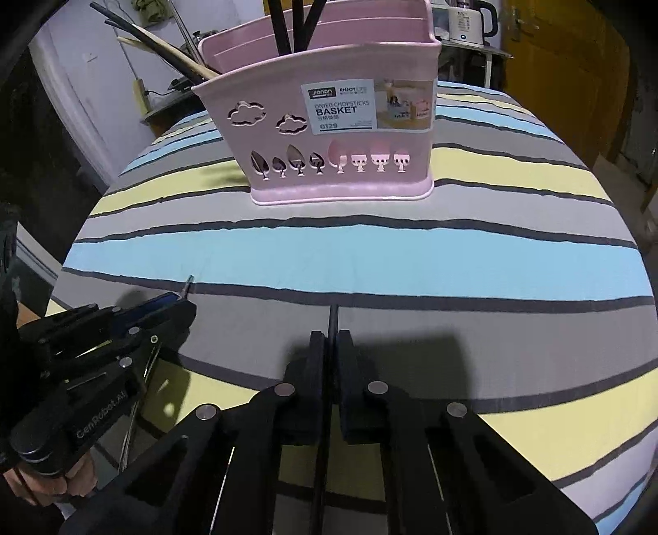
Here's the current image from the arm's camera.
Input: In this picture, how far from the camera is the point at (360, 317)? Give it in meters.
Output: about 0.124 m
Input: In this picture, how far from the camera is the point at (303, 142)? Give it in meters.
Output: about 0.142 m
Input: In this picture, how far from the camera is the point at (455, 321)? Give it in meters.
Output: about 0.112 m
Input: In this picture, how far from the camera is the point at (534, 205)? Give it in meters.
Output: about 0.136 m
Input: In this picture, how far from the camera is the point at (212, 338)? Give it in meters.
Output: about 0.133 m
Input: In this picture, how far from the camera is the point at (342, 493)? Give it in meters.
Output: about 0.082 m
